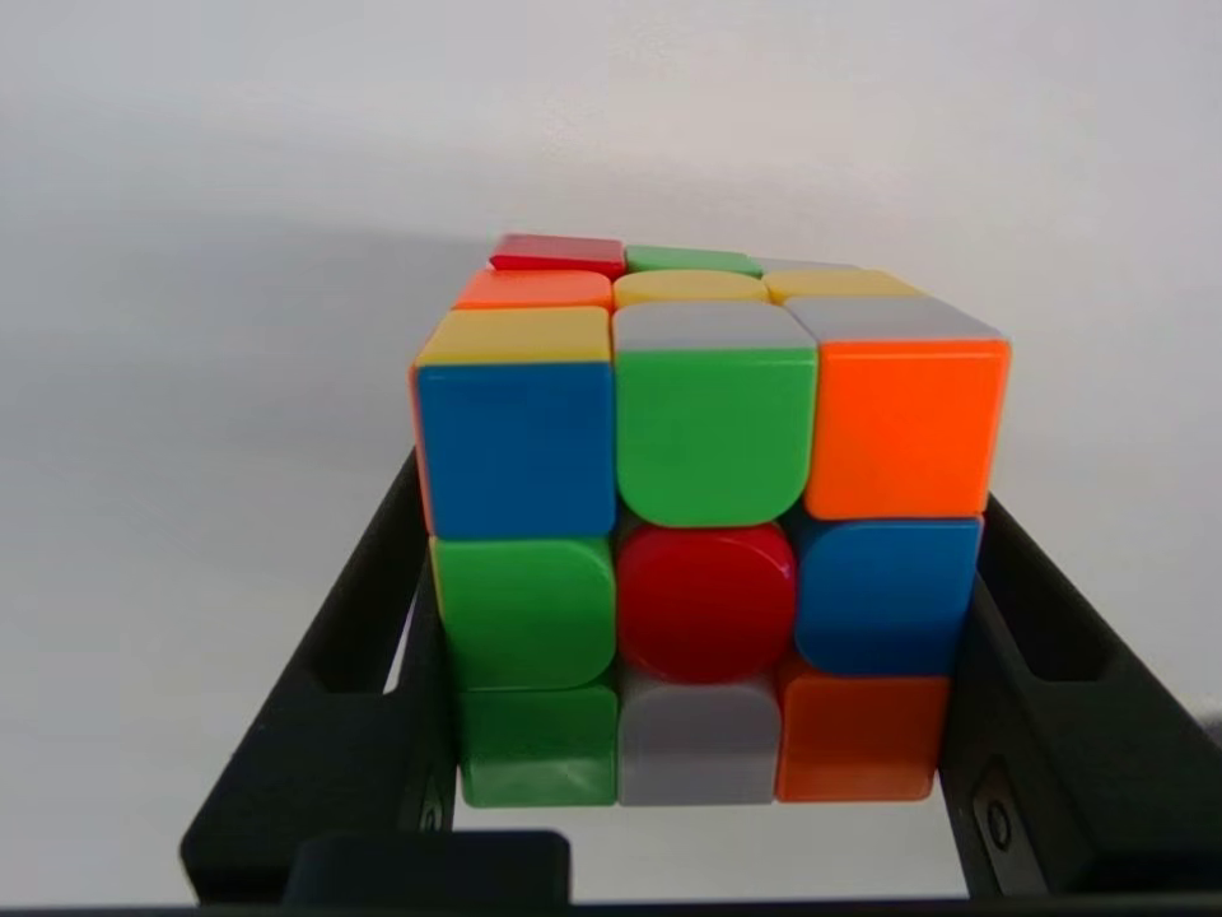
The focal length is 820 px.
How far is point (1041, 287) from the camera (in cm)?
19.4
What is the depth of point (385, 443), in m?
0.21
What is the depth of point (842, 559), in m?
0.09
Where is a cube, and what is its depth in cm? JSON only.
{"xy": [910, 358], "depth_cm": 8.1}
